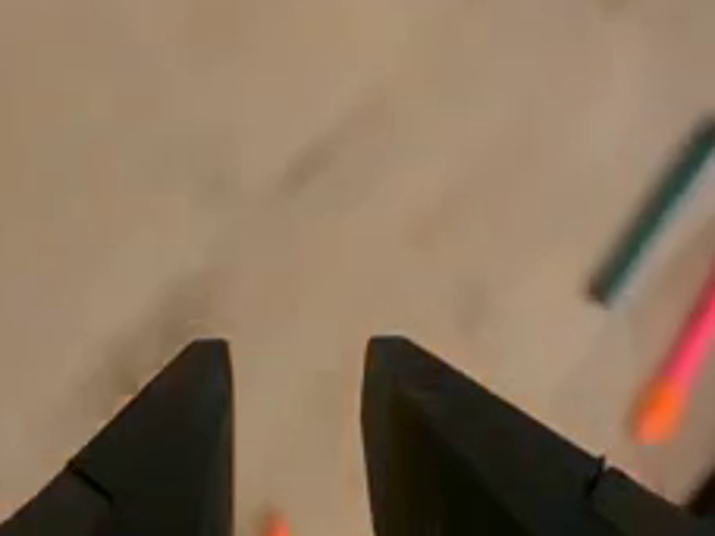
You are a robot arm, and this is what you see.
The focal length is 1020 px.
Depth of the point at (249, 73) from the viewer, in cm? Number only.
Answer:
31.2
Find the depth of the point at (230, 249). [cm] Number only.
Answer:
32.1
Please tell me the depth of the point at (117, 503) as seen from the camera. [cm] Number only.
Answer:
6.8
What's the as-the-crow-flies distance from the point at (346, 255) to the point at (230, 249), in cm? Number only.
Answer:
4.3
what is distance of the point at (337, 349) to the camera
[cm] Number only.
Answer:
35.1
